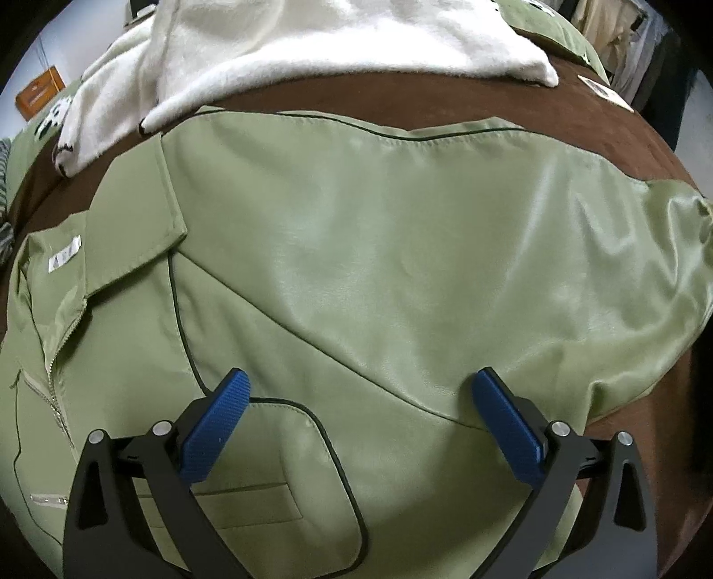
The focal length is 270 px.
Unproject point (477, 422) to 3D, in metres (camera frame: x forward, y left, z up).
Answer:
(0.095, -0.049, -0.052)

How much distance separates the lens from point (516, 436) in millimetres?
64

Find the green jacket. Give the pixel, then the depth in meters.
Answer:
[356,267], 0.116 meters

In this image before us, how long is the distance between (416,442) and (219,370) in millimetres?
85

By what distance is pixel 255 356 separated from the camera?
0.101 m

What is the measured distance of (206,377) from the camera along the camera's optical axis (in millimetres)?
100

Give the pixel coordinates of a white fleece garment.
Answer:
[311, 40]

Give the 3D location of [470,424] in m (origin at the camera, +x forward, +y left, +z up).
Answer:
(0.094, -0.046, -0.053)

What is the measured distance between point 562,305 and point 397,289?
0.082 m

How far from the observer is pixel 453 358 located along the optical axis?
0.102 m

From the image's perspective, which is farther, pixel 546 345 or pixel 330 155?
pixel 330 155

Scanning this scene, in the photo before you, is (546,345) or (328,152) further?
(328,152)

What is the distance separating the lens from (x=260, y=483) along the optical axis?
0.084 metres

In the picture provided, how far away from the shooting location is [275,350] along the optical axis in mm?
100

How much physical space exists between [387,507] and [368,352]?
0.065 m

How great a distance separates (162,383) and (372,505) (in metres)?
0.103

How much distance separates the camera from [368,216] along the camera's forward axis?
0.122 m

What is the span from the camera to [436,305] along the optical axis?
11.0cm

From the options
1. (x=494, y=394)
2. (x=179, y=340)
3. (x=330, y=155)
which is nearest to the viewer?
(x=494, y=394)
